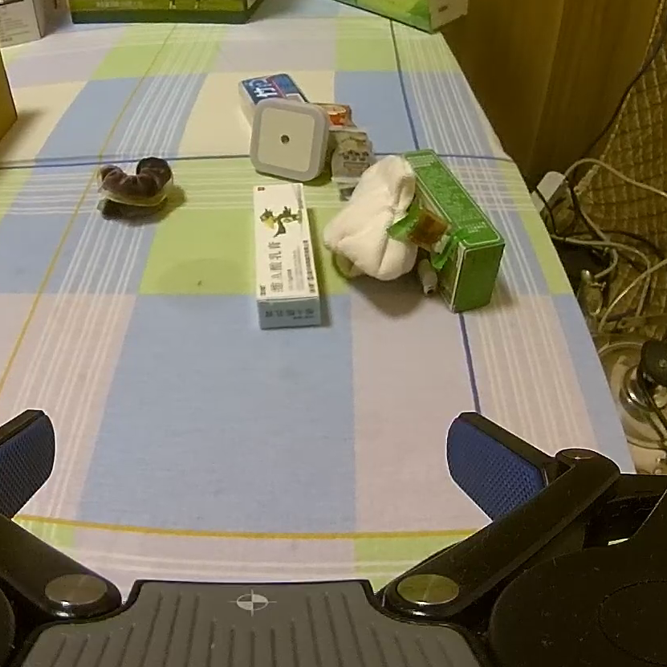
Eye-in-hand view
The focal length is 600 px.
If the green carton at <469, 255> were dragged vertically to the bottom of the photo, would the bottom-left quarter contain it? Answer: no
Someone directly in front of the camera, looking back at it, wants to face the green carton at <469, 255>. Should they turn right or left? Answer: left
